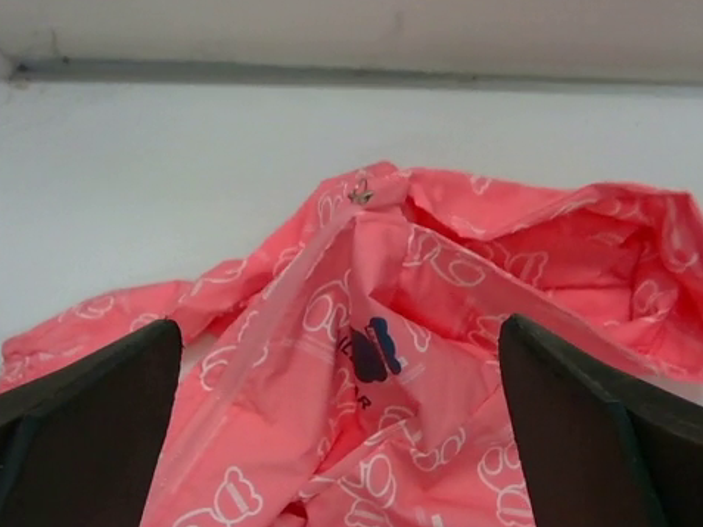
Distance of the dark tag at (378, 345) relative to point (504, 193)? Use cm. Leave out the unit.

16.0

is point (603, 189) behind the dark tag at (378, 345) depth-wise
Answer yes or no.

Yes.

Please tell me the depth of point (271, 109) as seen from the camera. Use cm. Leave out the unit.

66.6

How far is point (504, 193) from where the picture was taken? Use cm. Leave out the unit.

42.3

